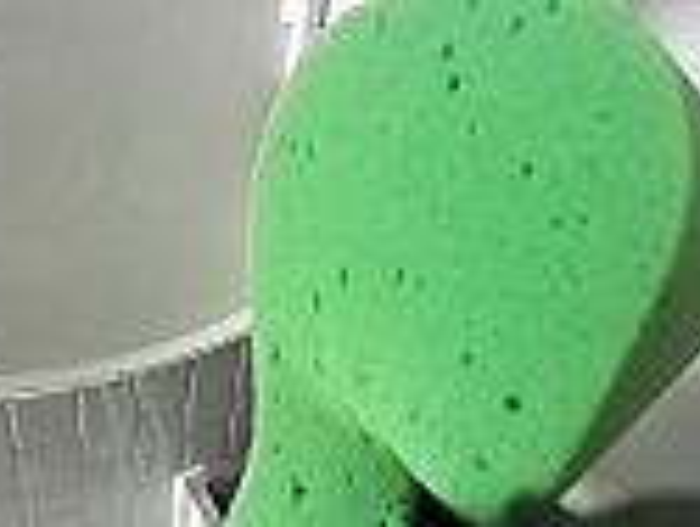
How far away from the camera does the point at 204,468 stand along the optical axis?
89.7 cm

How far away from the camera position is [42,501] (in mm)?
745

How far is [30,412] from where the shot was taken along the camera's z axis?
67.5 cm

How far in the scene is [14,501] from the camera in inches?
28.36

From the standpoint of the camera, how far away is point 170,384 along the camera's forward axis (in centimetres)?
78.7

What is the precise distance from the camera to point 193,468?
0.89 metres

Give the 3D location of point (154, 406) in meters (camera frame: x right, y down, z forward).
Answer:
(-0.309, 0.227, 0.787)

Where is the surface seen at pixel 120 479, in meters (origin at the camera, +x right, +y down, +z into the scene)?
(-0.374, 0.353, 0.810)

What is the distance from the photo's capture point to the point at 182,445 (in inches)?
33.61

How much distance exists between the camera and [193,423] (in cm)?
84.8

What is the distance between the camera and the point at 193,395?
0.82 m

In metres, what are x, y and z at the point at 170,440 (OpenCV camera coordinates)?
(-0.300, 0.297, 0.834)
